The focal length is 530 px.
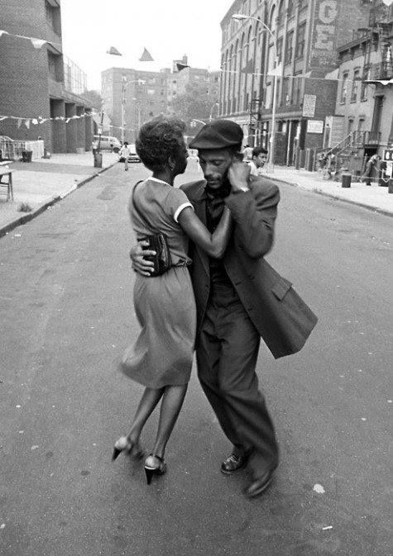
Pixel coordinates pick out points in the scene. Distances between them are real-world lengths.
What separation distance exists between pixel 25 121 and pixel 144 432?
3866 cm

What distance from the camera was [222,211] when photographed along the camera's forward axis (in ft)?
8.79

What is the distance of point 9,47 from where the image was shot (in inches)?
1478

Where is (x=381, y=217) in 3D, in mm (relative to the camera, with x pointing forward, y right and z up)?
(15273, 5350, 1743)

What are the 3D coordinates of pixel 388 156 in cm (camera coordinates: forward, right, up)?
(2542, 922, 584)

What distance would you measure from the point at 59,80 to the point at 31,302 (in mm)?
44907

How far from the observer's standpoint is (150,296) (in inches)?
108

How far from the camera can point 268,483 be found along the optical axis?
2846mm

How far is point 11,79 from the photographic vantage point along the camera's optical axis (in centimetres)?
3838

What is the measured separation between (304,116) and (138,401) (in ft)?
129

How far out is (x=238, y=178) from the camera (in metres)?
2.46

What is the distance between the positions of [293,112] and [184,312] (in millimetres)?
42954

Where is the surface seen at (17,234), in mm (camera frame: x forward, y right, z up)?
(10664, -3602, 884)

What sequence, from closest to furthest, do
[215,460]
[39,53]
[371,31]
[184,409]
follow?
[215,460] < [184,409] < [371,31] < [39,53]

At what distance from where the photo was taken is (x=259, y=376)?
434cm

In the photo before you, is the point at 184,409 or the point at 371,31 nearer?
the point at 184,409

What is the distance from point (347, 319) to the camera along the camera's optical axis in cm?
574

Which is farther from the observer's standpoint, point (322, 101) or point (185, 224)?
point (322, 101)

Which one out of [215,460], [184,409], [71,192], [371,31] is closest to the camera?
[215,460]

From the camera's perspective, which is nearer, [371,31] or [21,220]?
[21,220]

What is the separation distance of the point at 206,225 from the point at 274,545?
1570 millimetres

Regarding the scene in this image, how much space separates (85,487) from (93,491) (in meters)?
0.06

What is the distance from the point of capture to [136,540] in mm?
2469
